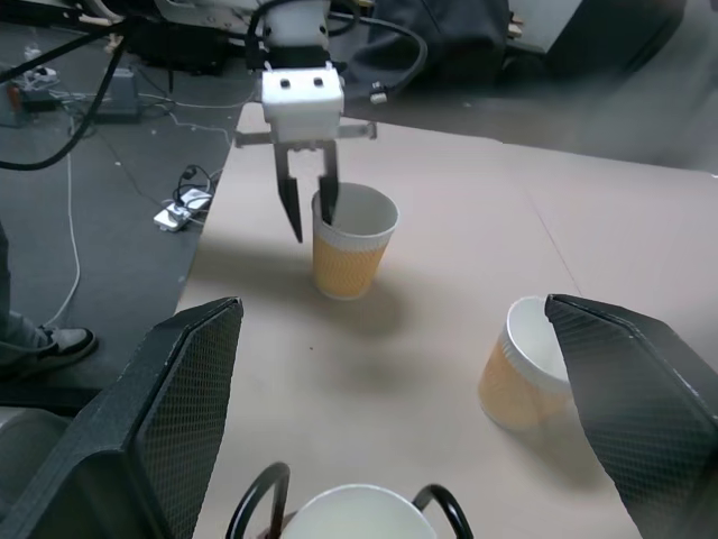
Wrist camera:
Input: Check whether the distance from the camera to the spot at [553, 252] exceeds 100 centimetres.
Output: nope
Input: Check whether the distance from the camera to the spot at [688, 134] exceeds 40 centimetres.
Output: yep
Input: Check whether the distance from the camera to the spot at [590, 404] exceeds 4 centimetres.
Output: yep
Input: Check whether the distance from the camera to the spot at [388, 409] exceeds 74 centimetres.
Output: nope
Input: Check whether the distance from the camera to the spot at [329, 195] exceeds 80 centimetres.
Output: nope
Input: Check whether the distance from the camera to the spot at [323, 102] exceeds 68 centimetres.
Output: nope
